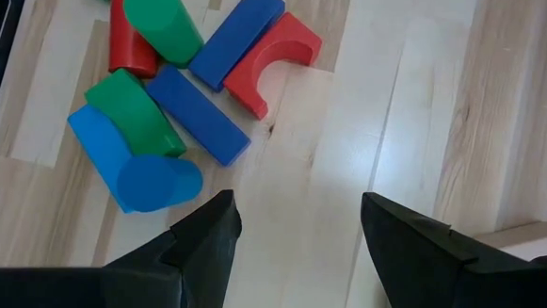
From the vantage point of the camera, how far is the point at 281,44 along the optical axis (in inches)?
7.49

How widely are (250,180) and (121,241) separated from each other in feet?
0.325

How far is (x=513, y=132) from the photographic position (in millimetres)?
210

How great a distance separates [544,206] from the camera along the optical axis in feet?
0.681

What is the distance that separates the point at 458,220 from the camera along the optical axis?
0.683 feet

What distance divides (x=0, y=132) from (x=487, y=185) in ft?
1.129

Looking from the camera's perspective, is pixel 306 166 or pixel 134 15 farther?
pixel 306 166

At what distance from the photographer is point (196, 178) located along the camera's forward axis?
0.200m

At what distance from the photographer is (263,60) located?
0.198 metres

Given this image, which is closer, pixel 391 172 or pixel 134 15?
pixel 134 15

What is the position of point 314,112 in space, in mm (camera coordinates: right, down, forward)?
(29, -29, 214)

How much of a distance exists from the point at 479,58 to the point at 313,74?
0.384 ft

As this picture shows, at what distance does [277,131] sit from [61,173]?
155 millimetres

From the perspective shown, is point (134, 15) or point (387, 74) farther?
point (387, 74)

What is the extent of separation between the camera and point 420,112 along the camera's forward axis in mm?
212

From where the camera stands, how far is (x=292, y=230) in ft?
0.690

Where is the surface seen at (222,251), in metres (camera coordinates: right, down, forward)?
(-0.014, 0.027, 0.086)

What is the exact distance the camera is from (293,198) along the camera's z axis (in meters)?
0.211

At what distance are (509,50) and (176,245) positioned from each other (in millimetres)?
255

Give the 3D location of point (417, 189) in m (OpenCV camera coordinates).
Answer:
(0.099, 0.024, 0.210)

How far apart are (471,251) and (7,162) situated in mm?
277
